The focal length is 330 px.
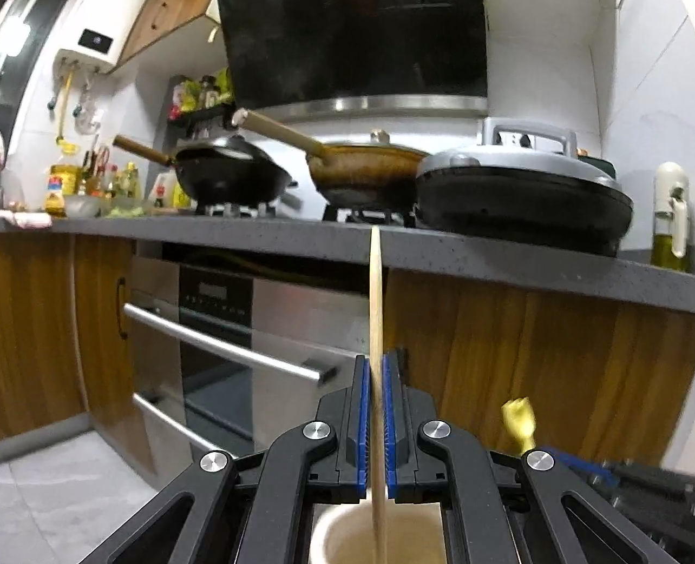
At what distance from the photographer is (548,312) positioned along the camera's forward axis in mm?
324

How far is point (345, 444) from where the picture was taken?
0.244 feet

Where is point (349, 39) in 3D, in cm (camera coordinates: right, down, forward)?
(-1.1, -72.5, 80.4)

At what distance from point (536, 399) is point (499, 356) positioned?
7.4 cm

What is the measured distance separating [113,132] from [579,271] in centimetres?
172.9

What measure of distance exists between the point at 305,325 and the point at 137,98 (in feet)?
4.900

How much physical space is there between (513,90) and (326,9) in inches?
24.33

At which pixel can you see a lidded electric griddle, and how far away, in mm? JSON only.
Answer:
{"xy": [519, 192], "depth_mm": 284}

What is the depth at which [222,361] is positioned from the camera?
528mm

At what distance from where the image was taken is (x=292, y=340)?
463 mm

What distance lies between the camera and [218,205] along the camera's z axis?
89.3 centimetres

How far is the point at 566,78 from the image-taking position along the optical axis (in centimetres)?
71.0

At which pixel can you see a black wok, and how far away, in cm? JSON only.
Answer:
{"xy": [232, 176], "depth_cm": 83.1}

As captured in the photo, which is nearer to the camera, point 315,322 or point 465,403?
point 465,403

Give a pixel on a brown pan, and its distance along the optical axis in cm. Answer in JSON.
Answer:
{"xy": [367, 170], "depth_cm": 59.5}

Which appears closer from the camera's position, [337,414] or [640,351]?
[337,414]

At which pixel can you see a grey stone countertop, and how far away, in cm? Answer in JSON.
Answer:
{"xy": [486, 251], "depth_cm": 32.5}

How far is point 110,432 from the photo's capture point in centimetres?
82.6

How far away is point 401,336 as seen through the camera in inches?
15.66

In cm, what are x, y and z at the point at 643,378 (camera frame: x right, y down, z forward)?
(35.3, 11.9, 27.0)

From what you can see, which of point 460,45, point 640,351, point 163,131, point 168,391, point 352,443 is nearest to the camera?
point 352,443
